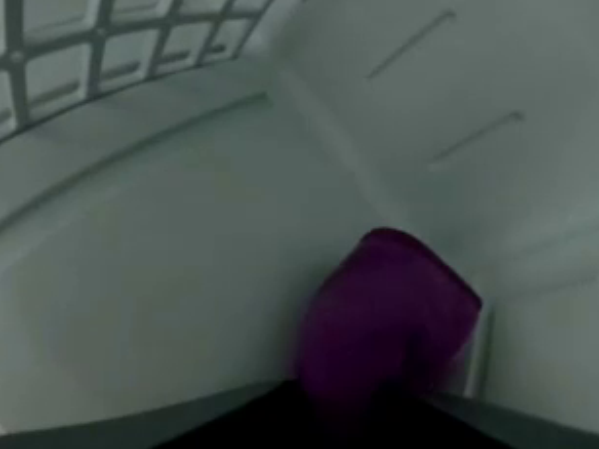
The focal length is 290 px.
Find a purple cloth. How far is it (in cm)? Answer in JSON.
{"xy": [383, 311], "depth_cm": 10.3}
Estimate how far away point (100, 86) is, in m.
0.094
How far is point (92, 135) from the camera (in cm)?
9.2
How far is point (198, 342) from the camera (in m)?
0.095
